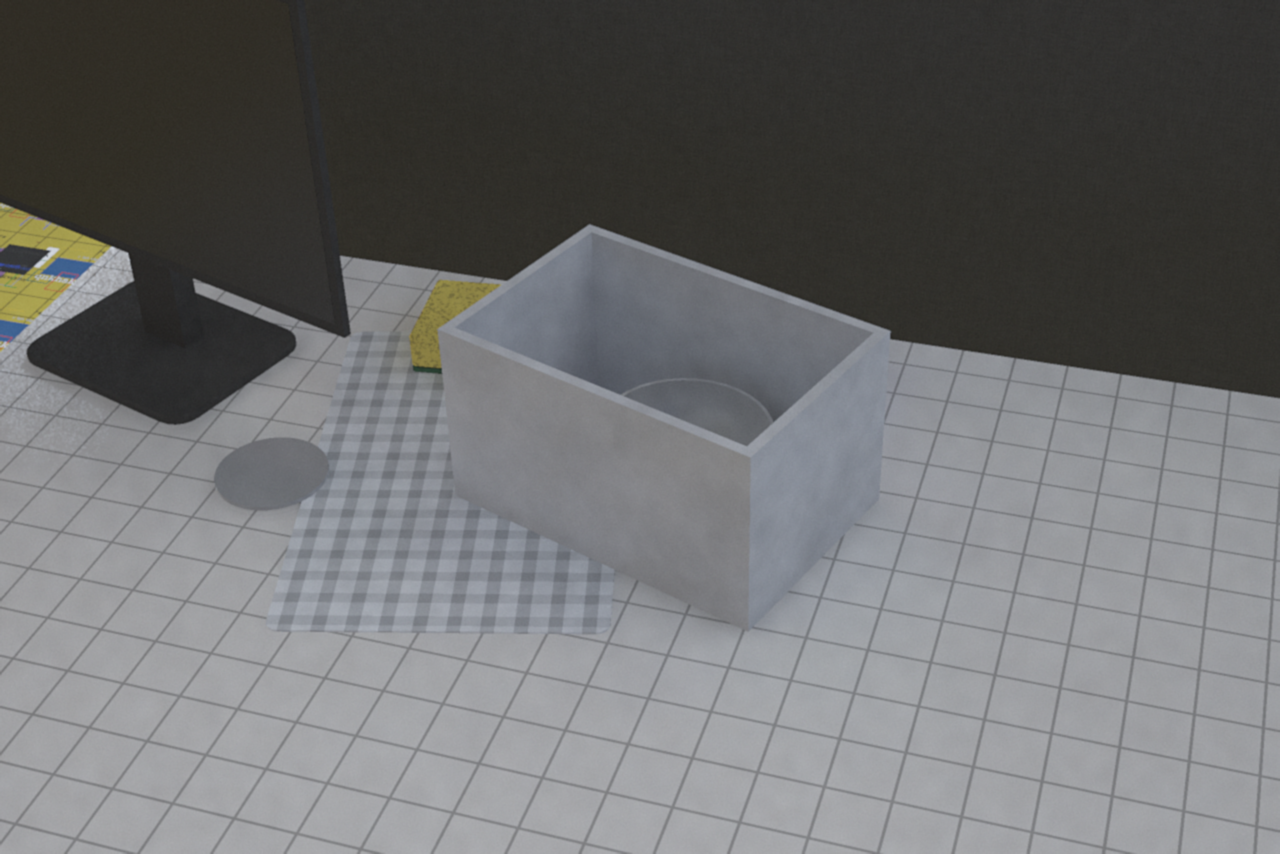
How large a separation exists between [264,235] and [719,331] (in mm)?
398

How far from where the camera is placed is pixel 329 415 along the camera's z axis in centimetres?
167.6

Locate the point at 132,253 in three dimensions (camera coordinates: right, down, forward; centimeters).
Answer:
(-47.0, -16.1, 170.8)

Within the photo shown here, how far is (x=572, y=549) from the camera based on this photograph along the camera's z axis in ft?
4.970

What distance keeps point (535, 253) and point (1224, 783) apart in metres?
1.130

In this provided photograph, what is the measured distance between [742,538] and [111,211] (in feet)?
2.300

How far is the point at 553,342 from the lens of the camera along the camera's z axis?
160.4cm

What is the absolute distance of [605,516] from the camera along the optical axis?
1.467 m

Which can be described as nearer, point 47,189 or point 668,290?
point 668,290

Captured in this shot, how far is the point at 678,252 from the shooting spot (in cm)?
211.8

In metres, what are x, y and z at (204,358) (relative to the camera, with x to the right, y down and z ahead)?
(-0.411, -0.065, 1.742)

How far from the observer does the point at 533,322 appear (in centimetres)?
156.8

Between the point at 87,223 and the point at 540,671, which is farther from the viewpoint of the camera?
the point at 87,223

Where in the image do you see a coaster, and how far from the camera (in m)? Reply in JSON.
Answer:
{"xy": [271, 473], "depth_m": 1.602}

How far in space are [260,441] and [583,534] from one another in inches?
13.14

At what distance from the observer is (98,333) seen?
1781 mm

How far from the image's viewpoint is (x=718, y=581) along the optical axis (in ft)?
4.666

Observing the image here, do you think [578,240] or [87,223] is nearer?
[578,240]
